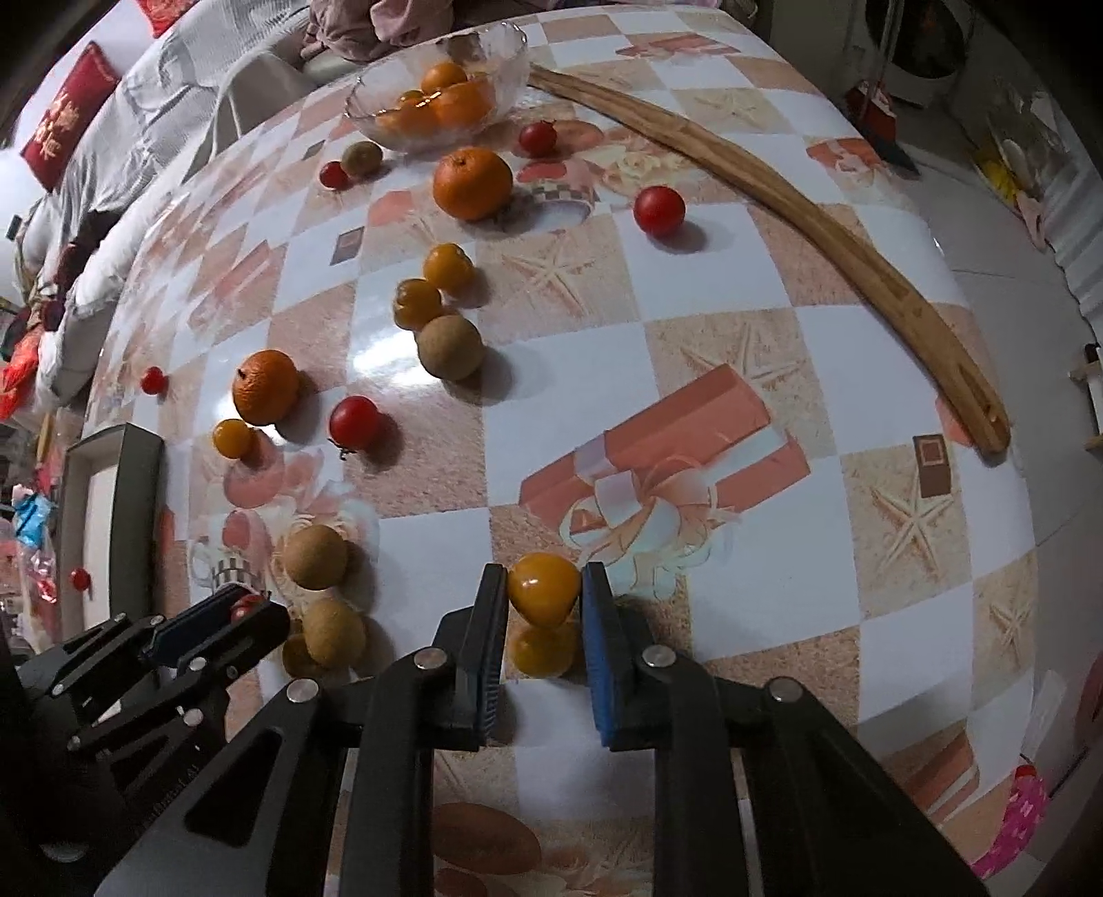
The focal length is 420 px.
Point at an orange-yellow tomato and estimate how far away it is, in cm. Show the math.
Location: (542, 584)
Edge pixels: (508, 571), (574, 604)
Span in the image = sqrt((574 - 508)**2 + (604 - 571)**2) = 74 px
Actual span ~ 2.0 cm
Distance from the camera = focal length * actual span / span in the image = 420 * 2.0 / 74 = 11.4 cm
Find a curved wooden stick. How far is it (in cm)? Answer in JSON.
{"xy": [867, 269], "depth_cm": 12.6}
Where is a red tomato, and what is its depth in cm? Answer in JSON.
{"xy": [660, 210], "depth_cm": 14.6}
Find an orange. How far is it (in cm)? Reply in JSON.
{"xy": [473, 182], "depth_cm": 15.6}
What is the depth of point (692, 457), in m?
0.140
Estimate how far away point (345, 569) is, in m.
0.158
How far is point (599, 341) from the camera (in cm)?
15.6
